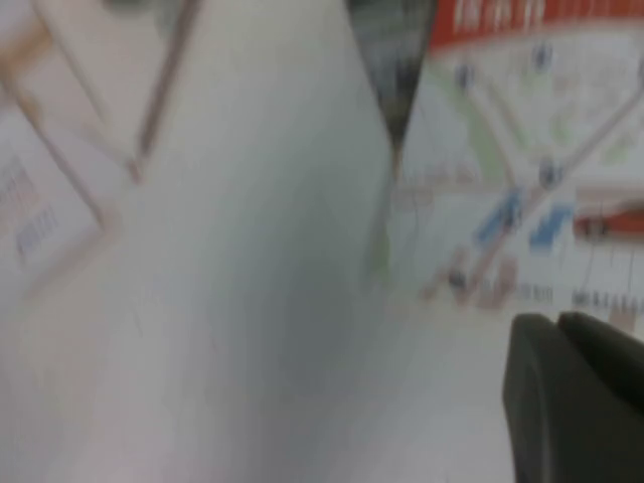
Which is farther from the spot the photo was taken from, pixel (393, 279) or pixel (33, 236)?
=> pixel (33, 236)
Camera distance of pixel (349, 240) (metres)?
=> about 0.341 m
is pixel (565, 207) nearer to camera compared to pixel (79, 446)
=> yes
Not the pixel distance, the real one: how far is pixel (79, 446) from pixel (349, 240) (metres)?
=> about 0.202 m
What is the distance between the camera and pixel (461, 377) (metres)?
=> about 0.298 m
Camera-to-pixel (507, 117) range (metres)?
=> about 0.317 m
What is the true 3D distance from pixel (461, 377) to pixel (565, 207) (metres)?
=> about 0.096 m
